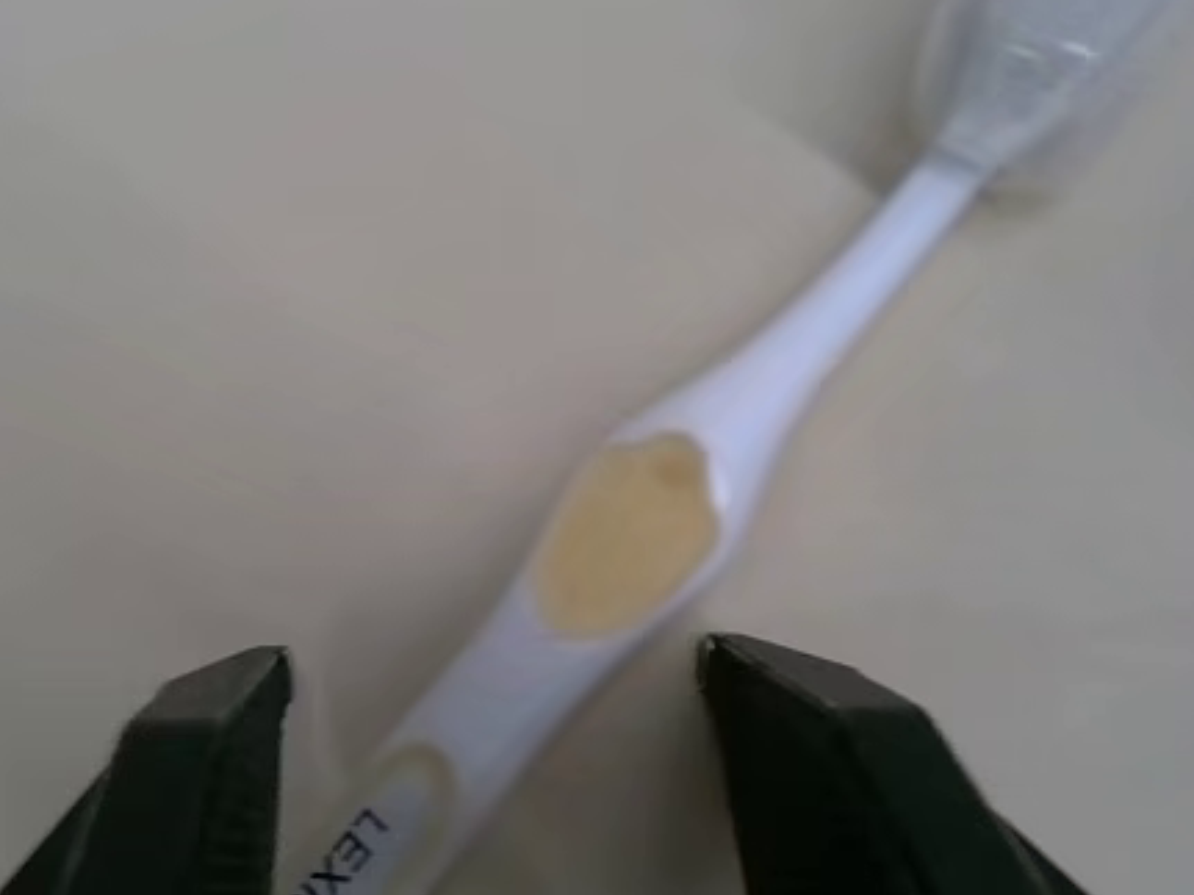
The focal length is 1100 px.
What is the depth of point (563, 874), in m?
0.102
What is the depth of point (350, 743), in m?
0.107
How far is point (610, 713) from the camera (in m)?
0.105
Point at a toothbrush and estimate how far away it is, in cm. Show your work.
Position in the image: (635, 516)
Opposite edges: (616, 433), (744, 531)
Span in the image = sqrt((744 - 616)**2 + (531 - 433)**2) = 161 px
Real span ~ 1.5 cm
Depth = focal length * real span / span in the image = 1100 * 1.5 / 161 = 10.2 cm
